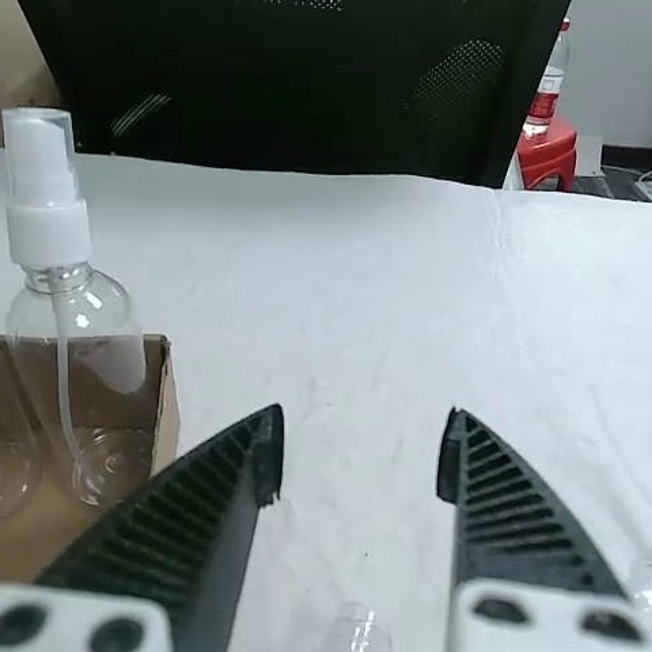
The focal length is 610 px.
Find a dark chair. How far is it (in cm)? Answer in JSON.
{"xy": [313, 68], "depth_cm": 51.7}
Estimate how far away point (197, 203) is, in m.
0.421
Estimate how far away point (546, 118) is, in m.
1.227
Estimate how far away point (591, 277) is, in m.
0.369
